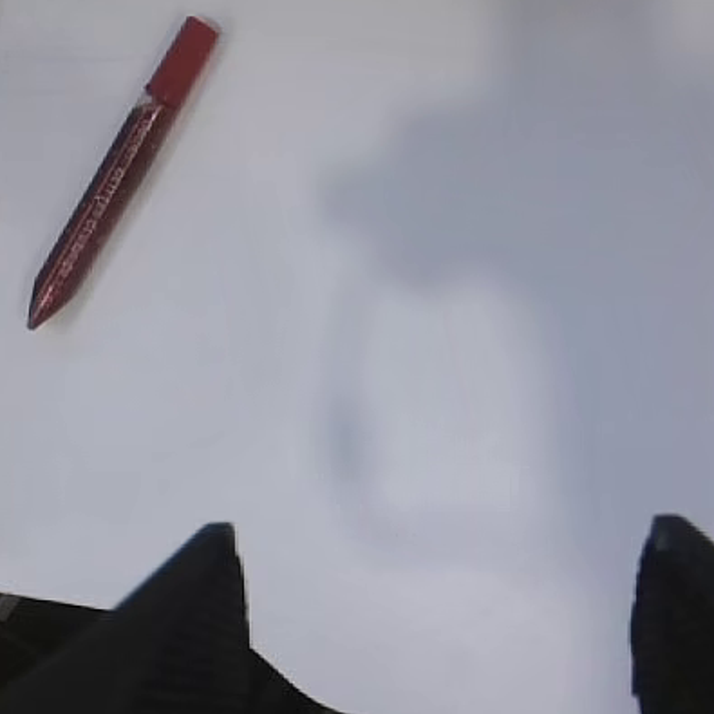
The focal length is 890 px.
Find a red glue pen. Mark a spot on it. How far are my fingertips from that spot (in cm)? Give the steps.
Where the fingertips would meet: pixel (436, 544), depth: about 12.1 cm
Red glue pen: pixel (116, 176), depth: about 32.8 cm
Forward = object depth - fingertip depth = 32.8 - 12.1 = 20.7 cm
Right of the fingertips: about -12.0 cm
Down from the fingertips: about -9.2 cm
Distance = sqrt(forward^2 + right^2 + down^2) = sqrt(20.7^2 + (-12.0)^2 + (-9.2)^2) = 25.6 cm
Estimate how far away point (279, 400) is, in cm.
33.7
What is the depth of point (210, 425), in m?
0.339
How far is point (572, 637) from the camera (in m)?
0.332
